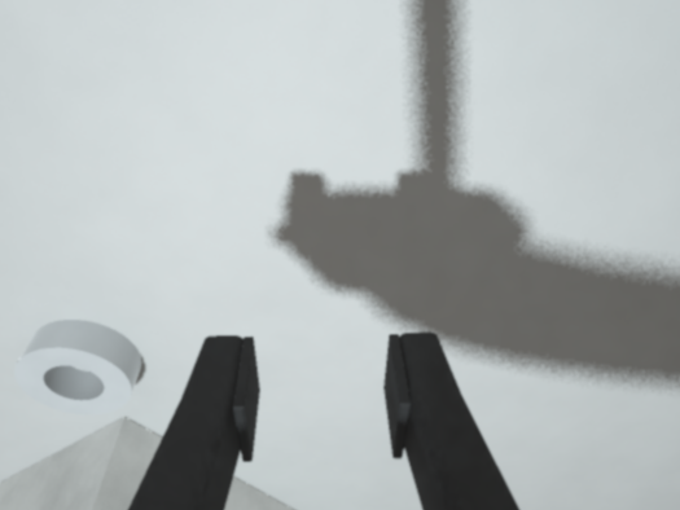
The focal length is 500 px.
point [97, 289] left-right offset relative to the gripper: 11.6 cm to the left
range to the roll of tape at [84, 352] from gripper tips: 18.9 cm
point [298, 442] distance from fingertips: 25.9 cm
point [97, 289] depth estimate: 25.8 cm
